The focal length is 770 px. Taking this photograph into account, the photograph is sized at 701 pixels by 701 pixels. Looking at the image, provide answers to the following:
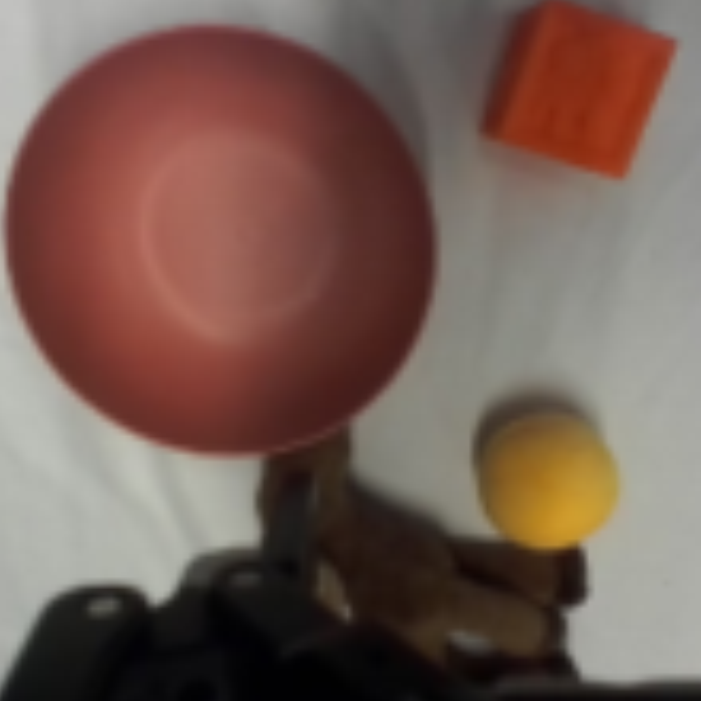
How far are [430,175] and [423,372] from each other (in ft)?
0.321

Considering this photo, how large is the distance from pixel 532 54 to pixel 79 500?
316 mm

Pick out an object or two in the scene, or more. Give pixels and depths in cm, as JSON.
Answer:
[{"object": "pink bowl", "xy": [219, 238], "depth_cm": 37.9}]

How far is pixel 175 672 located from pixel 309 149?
0.977 ft

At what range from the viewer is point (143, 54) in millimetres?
319

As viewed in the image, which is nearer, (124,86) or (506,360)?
(124,86)

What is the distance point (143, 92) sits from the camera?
340 mm

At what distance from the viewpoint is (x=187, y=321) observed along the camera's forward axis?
0.388 meters

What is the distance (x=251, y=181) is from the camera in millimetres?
372

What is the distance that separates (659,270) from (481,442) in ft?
0.408

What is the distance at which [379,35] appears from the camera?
35.2 cm

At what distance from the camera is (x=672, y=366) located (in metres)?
0.387

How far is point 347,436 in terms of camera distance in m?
0.375

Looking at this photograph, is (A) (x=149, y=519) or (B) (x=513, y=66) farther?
(A) (x=149, y=519)

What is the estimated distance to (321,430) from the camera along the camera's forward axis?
333 mm

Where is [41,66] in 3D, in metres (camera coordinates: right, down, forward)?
(-0.139, -0.128, 0.363)

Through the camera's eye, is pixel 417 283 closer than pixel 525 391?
Yes

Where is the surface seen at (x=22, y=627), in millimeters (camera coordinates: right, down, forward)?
(-187, 159, 445)
